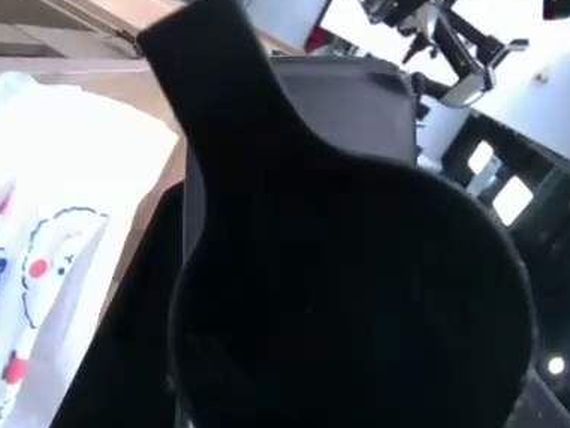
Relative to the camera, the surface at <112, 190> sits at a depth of 35.1 centimetres.
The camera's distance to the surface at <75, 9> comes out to 82.6 centimetres.
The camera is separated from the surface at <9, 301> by 33.5 centimetres.
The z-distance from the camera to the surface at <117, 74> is 51.5 centimetres.
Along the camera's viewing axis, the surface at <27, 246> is 33.1 centimetres out.
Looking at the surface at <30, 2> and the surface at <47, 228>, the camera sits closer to the surface at <47, 228>.
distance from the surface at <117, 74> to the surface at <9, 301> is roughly 28.3 centimetres
